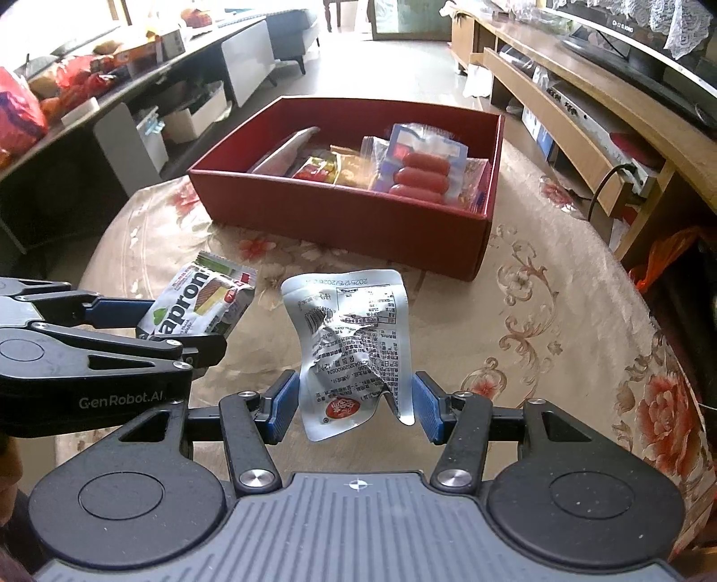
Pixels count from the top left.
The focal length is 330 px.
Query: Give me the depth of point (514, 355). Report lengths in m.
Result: In this image, the depth of point (514, 355) is roughly 0.22 m.
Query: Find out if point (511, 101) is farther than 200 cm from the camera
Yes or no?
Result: No.
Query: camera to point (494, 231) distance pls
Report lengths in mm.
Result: In camera coordinates, point (494, 231) has a depth of 286 mm.
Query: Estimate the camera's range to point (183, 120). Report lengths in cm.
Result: The camera is separated from point (183, 120) by 74 cm.
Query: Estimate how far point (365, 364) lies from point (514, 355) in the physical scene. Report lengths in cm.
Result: The vector from point (514, 355) to point (365, 364) has a length of 14 cm.
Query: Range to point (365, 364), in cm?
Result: The distance from the camera to point (365, 364) is 13 cm.
